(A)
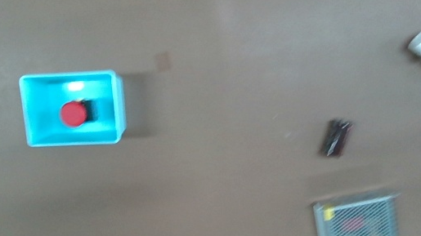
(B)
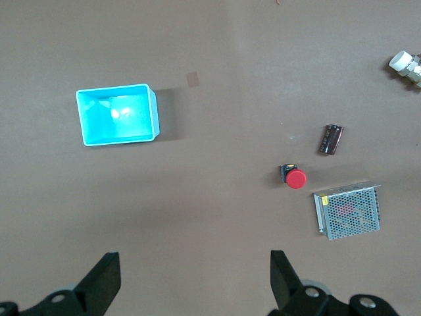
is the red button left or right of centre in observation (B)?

right

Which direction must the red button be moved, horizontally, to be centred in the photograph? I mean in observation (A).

right

